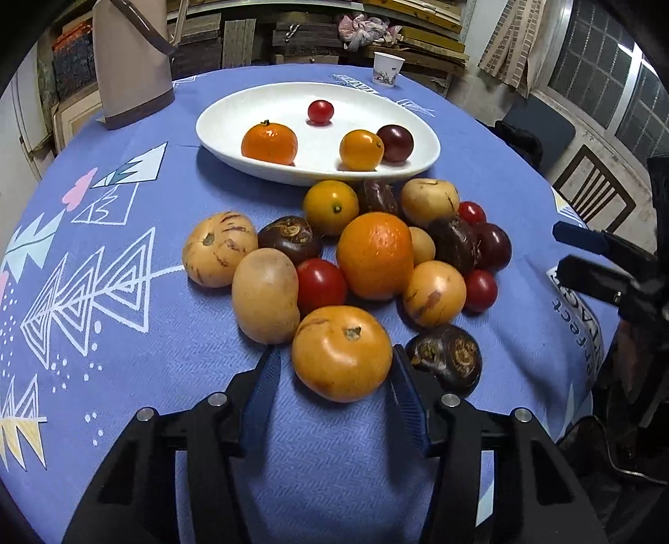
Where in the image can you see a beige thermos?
[129,62]

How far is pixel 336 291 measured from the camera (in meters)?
0.126

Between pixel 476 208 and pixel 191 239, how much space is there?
0.204 meters

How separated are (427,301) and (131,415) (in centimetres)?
17.4

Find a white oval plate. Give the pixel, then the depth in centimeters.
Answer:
(234,103), 23.9 centimeters

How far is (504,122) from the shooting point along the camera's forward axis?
0.817 m

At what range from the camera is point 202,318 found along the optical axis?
130 mm

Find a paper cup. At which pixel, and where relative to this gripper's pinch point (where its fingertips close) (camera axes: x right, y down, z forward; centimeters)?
[389, 68], offset (12.1, -52.0, 28.4)

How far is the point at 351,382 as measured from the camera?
9.4 centimetres

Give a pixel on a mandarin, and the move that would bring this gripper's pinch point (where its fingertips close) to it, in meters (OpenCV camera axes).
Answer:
[269, 143], offset (-0.049, -0.140, 0.035)

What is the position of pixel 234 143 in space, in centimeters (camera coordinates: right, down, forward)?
(-10.1, -14.2, 21.6)

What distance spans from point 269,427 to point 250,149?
0.183 m

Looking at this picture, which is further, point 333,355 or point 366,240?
point 366,240

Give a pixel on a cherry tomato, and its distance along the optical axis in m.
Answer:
(320,111), 0.245 m

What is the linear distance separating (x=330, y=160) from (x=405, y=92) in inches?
17.11

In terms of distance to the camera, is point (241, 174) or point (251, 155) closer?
point (251, 155)

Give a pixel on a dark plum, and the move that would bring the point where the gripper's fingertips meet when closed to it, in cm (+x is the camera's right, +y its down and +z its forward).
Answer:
[395,143], offset (5.5, -16.4, 7.5)

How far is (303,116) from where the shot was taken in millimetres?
272

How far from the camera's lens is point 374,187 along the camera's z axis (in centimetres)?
15.5

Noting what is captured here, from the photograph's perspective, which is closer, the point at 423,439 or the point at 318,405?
the point at 423,439

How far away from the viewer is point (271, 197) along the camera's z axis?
189mm

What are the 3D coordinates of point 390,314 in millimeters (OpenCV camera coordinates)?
(32, 17, 148)

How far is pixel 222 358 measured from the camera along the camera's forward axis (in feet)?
0.395
